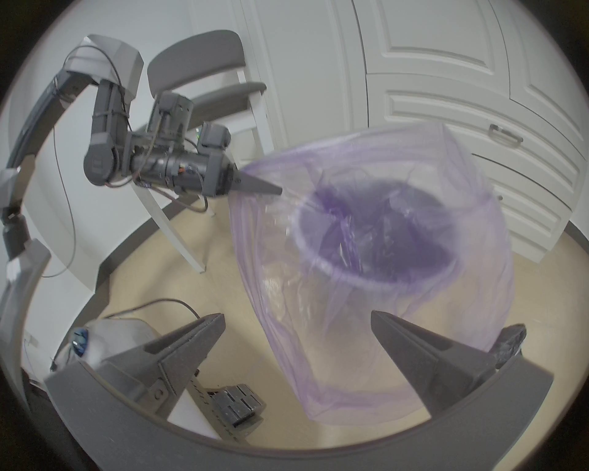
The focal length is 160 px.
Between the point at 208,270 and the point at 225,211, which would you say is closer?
the point at 208,270

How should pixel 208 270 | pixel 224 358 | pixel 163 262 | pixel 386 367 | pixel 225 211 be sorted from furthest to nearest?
pixel 225 211 > pixel 163 262 > pixel 208 270 > pixel 224 358 > pixel 386 367

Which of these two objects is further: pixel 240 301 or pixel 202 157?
pixel 240 301

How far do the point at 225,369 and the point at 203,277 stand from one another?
0.999 feet

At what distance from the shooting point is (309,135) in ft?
1.77

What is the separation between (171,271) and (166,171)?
545 mm

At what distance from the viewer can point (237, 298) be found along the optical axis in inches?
15.94

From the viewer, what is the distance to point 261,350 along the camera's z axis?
0.30 metres

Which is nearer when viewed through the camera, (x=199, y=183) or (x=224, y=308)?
(x=199, y=183)

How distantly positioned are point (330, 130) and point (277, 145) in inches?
10.78

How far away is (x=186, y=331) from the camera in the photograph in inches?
2.21

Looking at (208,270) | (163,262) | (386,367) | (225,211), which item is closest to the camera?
(386,367)

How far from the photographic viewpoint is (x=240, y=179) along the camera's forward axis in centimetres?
18.9

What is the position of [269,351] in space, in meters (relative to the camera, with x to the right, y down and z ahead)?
(-0.055, 0.249, 0.294)

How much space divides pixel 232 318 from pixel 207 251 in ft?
1.03

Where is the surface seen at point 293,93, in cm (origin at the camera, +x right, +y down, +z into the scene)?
(-0.5, -50.6, 44.7)

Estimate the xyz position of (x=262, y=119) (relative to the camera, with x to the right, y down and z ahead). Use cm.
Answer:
(-6.9, -24.7, 28.8)

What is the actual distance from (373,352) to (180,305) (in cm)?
53.7

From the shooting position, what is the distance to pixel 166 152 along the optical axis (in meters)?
0.15

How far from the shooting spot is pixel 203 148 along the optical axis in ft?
0.56

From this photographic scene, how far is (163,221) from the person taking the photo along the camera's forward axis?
34.9 centimetres

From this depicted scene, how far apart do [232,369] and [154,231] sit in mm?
931

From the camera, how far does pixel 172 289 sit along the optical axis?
0.46 m
